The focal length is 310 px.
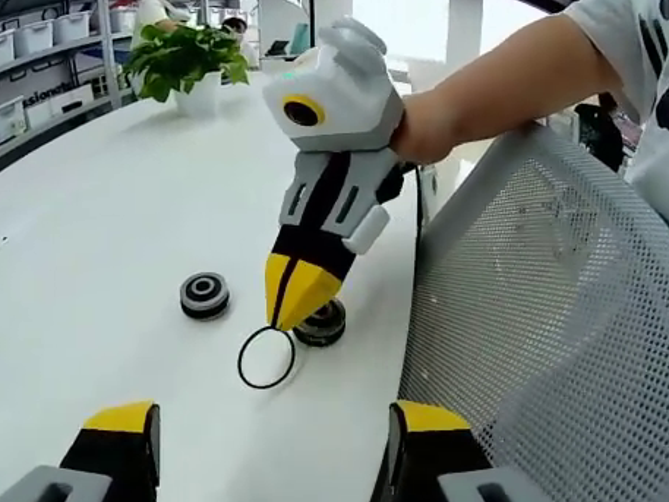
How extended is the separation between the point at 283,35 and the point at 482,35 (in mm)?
3233

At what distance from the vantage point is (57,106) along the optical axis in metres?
1.42

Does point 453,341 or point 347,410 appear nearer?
point 347,410

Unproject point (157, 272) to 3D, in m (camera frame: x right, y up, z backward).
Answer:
(-0.176, -0.021, -0.275)

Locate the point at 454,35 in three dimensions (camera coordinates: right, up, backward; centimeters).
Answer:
(202.7, 337.4, -378.0)

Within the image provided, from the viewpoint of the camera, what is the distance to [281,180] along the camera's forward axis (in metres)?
0.44

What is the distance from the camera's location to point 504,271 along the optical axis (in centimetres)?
22.9

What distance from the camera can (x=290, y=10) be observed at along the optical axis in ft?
12.97

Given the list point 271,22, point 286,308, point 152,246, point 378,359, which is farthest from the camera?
point 271,22

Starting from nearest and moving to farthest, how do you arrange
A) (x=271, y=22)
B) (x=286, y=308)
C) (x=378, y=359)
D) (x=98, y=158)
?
(x=286, y=308)
(x=378, y=359)
(x=98, y=158)
(x=271, y=22)

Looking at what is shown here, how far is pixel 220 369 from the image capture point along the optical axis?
0.672 feet

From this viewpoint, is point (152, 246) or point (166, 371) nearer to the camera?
point (166, 371)

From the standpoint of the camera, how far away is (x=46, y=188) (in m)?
0.42

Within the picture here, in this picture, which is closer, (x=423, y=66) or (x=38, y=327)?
(x=38, y=327)

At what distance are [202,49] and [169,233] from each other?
597 millimetres

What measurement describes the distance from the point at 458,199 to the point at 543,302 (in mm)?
169

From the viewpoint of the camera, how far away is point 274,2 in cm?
390.5

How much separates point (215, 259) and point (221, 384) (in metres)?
0.14

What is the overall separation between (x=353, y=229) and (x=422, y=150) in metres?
0.09

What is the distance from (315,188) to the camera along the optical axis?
214 mm

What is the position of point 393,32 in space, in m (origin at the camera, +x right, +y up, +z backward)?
(1.068, 3.481, -4.035)

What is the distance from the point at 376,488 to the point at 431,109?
0.872ft

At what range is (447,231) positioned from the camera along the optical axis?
12.91 inches
